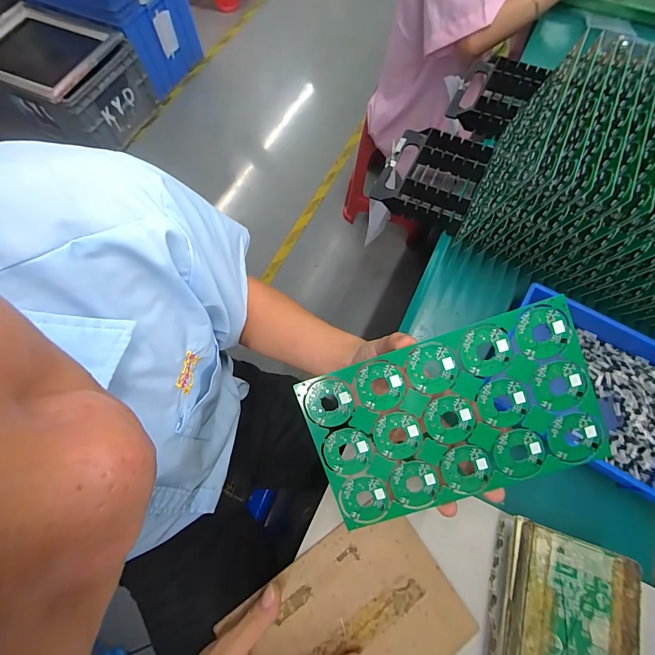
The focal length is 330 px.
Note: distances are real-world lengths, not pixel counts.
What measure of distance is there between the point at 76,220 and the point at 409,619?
39.7 centimetres

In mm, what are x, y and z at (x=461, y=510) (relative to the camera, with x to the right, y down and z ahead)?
(133, 181, 330)

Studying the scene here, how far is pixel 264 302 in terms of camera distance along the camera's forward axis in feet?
1.412

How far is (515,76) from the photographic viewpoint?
20.07 inches

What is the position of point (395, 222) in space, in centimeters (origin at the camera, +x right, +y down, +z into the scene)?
(25.2, -39.1, 124.4)

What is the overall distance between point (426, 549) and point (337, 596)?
9.2 cm

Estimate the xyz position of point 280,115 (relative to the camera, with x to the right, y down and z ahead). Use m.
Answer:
(-0.236, -1.074, 1.687)

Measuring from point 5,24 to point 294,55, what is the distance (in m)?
1.233

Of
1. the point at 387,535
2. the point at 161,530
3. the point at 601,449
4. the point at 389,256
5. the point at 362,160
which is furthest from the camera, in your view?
the point at 389,256

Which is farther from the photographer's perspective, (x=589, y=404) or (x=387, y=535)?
(x=387, y=535)

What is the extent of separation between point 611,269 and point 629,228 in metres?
0.054

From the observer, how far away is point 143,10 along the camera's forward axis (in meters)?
1.346

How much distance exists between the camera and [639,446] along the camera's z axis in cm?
33.6

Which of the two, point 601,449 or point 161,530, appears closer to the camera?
point 601,449

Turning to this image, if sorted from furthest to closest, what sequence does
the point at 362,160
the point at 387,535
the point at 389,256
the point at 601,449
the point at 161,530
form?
the point at 389,256
the point at 362,160
the point at 161,530
the point at 387,535
the point at 601,449

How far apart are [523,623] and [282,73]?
215.8cm

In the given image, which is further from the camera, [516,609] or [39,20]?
[39,20]

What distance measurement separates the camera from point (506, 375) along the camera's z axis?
0.849 ft

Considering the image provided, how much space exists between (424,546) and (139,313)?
324 millimetres

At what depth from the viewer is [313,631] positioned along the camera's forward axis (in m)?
0.295

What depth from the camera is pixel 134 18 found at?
1.329 meters

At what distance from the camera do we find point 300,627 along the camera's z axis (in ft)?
0.976

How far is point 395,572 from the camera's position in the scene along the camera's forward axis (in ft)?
1.011
